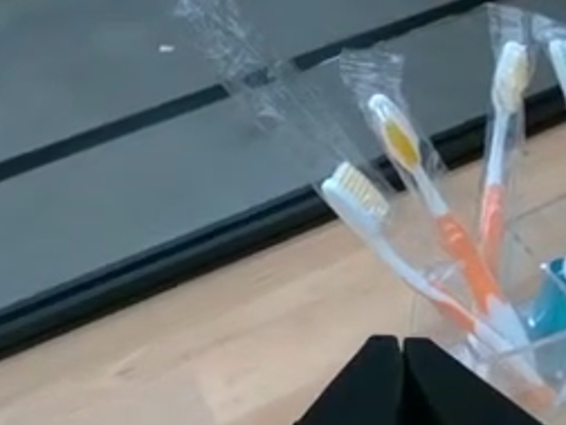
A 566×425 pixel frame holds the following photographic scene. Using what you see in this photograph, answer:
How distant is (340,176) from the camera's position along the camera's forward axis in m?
0.27

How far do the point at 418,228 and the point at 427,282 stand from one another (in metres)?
0.02

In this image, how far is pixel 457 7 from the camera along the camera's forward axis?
2266mm

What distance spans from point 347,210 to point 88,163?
1665 millimetres

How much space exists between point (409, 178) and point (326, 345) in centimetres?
14.8

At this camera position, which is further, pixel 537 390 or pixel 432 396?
pixel 537 390

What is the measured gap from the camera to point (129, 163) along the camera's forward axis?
1848 millimetres

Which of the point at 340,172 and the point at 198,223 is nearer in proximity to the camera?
the point at 340,172

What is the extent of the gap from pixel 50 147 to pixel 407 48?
103.2cm

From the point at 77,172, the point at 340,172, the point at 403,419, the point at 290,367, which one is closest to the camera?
the point at 403,419

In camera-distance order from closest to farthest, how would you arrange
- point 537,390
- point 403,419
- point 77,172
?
point 403,419
point 537,390
point 77,172

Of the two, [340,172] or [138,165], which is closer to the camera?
[340,172]

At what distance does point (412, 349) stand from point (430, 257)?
0.686 feet

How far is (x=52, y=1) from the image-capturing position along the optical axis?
2.45m

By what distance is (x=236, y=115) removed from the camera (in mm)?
1953

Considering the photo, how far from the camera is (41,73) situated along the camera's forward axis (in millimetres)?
2159

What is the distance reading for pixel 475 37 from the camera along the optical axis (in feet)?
7.06

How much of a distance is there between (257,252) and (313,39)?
1.82 m

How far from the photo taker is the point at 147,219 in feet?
5.60

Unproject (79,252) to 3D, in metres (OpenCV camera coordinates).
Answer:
(-0.449, 0.091, 1.645)

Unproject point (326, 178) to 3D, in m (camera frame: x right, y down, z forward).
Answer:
(0.017, -0.013, 0.278)

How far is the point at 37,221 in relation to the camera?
172.6 centimetres

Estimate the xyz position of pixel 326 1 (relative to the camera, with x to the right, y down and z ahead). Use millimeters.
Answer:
(144, -670, 2337)
